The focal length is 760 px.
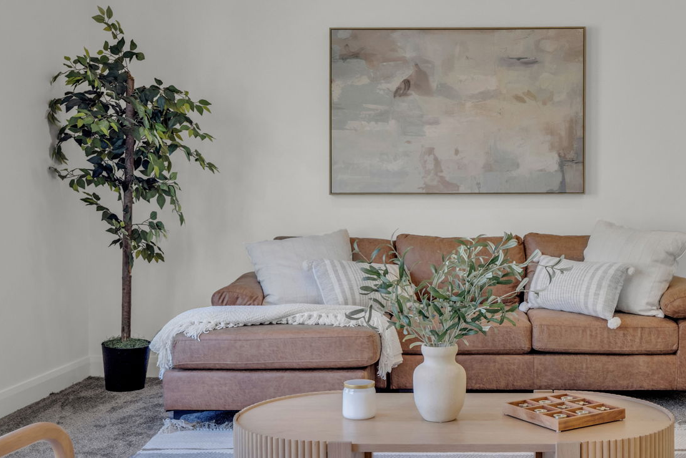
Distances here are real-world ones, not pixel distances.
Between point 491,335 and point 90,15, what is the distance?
10.7ft

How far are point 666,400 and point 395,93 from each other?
96.2 inches

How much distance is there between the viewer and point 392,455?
3238 millimetres

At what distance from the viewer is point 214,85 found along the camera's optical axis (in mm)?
4972

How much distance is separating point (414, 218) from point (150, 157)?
1599 millimetres

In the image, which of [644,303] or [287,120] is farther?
[287,120]

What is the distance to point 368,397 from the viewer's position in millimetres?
2288

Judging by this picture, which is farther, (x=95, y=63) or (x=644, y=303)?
(x=95, y=63)

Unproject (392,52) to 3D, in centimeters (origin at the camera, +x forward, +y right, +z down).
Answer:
(478, 32, -112)

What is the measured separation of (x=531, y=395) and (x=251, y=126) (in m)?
3.04

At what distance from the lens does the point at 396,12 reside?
480cm

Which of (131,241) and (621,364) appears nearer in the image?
(621,364)

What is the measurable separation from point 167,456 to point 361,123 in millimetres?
2376

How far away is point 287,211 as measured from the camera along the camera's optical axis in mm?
4910

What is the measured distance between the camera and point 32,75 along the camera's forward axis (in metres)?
4.43

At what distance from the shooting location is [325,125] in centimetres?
487

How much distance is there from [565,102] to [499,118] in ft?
1.40

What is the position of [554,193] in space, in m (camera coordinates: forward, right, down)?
(4.66, 1.34, -0.22)

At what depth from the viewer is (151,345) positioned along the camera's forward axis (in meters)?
3.81

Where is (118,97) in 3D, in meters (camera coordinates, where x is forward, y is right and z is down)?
(4.46, -1.24, -0.74)

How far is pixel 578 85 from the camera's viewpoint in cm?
460
